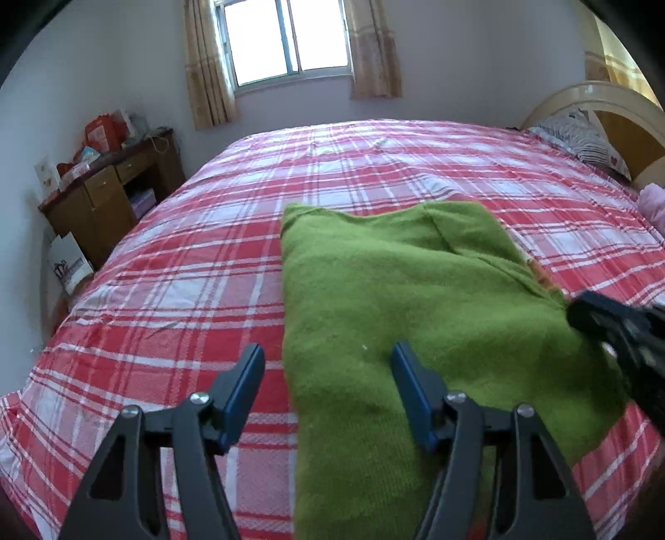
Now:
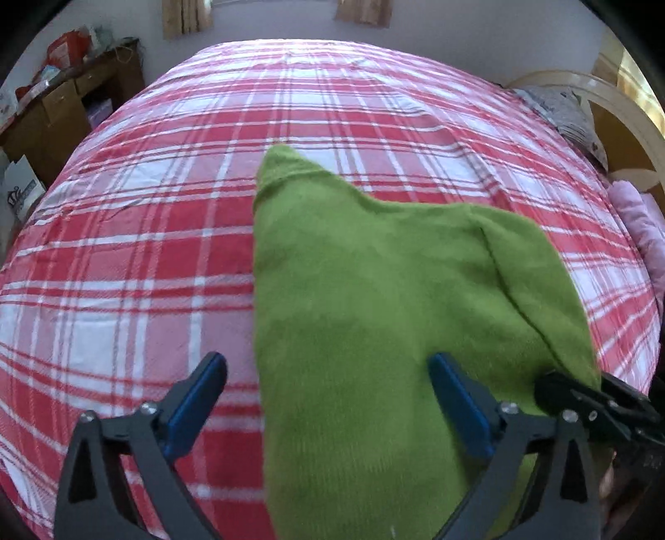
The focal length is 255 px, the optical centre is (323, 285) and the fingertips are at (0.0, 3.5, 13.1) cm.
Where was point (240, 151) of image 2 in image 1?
[271, 271]
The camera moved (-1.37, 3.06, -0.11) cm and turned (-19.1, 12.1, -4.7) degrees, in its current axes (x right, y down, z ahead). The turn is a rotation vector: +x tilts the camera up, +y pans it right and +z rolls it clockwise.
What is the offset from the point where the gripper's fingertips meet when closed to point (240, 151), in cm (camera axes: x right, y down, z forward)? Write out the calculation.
In image 1: (271, 271)
Lens distortion: too large to triangulate
Estimated depth: about 19.7 cm
Right of the camera: about -7.4 cm
Down from the camera: about -12.0 cm
Offset = (right, down, depth) - fingertips = (-7.4, -12.0, 19.7) - (0.0, 3.5, 13.1) = (-7.4, -15.5, 6.6) cm
Between the fingers? no
